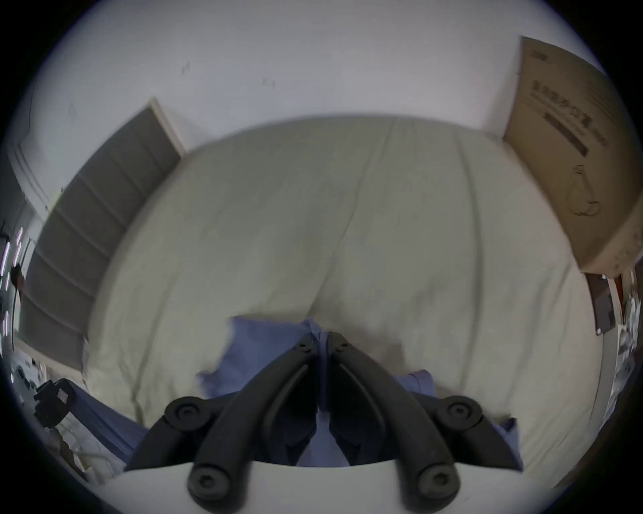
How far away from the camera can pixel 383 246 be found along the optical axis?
0.858ft

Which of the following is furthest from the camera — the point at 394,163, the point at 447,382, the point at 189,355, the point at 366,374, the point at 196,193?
the point at 196,193

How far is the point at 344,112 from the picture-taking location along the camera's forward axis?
0.55 m

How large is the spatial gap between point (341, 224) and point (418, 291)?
0.498ft

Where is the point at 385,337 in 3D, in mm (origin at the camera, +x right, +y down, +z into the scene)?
(75, 94, 202)

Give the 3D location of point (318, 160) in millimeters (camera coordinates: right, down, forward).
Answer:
(-5, -223, 401)

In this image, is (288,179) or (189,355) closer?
(189,355)

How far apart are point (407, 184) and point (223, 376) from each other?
1.409 feet

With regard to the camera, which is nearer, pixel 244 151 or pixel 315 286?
pixel 315 286

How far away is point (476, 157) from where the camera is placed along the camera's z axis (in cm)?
34.2

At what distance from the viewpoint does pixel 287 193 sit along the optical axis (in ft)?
1.17

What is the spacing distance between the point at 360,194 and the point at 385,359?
0.862 ft

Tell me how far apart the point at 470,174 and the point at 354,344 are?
422 mm

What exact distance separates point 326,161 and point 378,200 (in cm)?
17.2

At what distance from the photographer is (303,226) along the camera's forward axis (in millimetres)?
306

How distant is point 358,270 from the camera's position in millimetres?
251

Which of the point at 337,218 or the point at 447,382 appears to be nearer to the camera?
the point at 447,382

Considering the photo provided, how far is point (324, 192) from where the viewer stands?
1.109 feet

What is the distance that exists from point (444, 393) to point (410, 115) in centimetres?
76.6

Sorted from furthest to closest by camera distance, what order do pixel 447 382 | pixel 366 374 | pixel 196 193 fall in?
pixel 196 193 > pixel 447 382 > pixel 366 374

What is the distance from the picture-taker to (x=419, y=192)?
0.30 m

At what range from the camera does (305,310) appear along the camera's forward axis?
0.778 ft

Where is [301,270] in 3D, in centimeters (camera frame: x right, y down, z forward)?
(-2.8, 1.8, 26.6)
